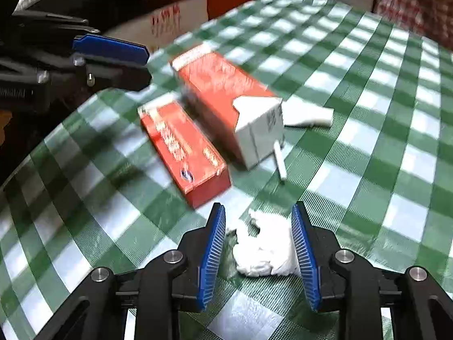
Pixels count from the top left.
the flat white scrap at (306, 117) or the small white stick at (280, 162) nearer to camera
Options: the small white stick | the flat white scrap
the small white stick
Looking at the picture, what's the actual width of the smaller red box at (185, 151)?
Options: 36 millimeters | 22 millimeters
36 millimeters
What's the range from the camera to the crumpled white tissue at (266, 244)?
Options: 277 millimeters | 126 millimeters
126 millimeters
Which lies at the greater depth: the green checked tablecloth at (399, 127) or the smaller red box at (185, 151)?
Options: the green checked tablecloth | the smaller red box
the green checked tablecloth
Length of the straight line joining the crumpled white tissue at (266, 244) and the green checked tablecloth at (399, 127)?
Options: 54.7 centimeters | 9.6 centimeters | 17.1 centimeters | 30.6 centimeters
17.1 centimeters
